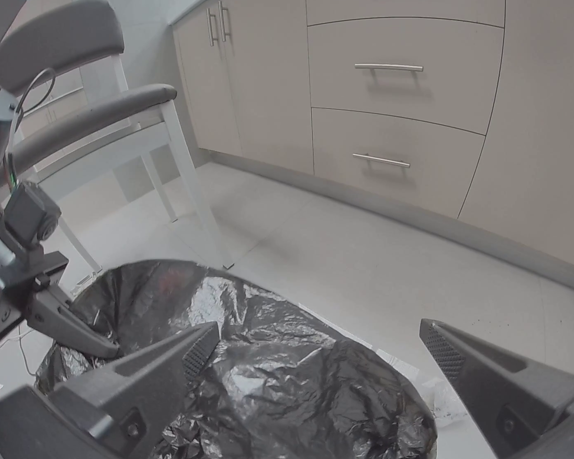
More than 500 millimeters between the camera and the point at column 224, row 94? Yep
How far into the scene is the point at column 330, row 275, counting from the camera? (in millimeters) Around 510 millimeters.
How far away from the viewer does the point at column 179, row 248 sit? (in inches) It's roughly 25.9 inches from the lens.
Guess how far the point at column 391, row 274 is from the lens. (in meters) Estimated at 0.481 meters.
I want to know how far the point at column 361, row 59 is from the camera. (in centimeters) About 37.8 centimeters.
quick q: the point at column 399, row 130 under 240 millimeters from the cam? Nope
